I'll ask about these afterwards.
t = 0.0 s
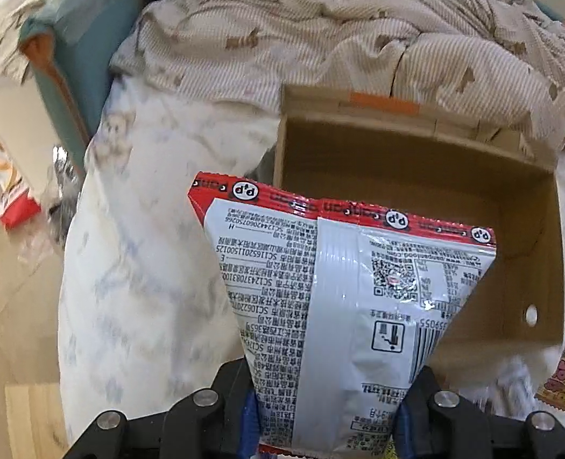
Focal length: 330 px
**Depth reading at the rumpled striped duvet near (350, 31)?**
53.9 cm

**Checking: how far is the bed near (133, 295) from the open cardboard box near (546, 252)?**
43.3 cm

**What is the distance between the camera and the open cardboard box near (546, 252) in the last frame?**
26.1 cm

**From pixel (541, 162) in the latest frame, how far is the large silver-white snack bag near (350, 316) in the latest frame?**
34.6 cm

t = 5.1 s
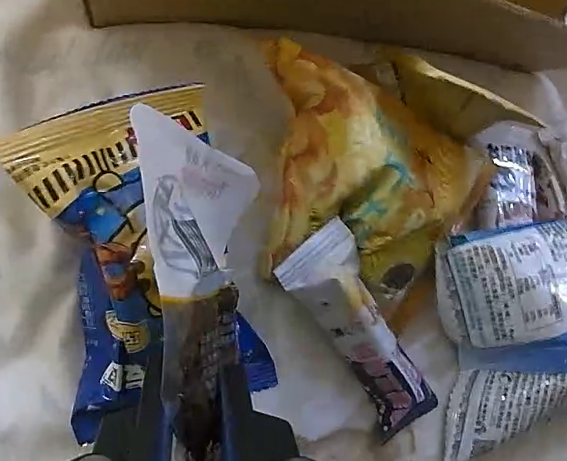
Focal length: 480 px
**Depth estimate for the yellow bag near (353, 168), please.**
15.7 cm

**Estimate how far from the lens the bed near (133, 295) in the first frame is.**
31.8 cm

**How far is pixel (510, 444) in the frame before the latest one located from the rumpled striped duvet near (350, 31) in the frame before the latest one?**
65.2 cm

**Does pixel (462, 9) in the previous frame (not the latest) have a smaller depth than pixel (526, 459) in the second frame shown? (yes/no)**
No

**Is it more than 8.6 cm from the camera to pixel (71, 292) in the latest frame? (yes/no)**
Yes

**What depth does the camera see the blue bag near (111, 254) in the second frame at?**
14.1 cm

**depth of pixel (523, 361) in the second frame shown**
17.2 cm

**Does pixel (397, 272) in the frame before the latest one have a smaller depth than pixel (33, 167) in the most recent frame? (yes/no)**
Yes

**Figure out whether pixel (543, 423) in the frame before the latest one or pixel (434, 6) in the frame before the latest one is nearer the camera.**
Pixel (543, 423) in the frame before the latest one

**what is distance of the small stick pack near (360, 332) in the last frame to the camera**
16.1 cm

